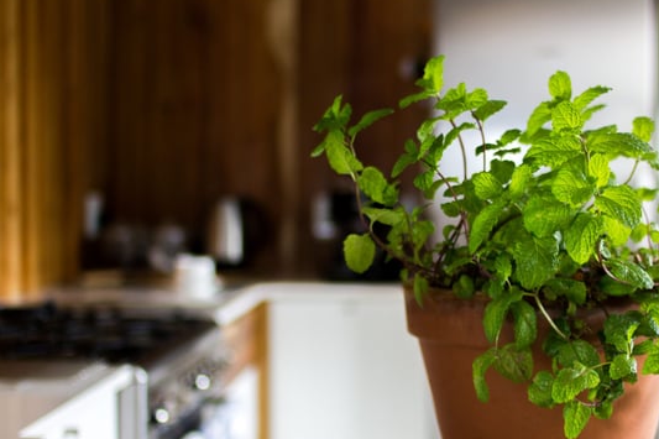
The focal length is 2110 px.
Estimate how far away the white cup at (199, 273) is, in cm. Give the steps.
Edges: (173, 280), (219, 280)
Actual size: about 9.3 cm
Size in the image = 219 - 173 = 46 px
Depth = focal length * actual size / size in the image = 2110 * 9.3 / 46 = 426.6 cm
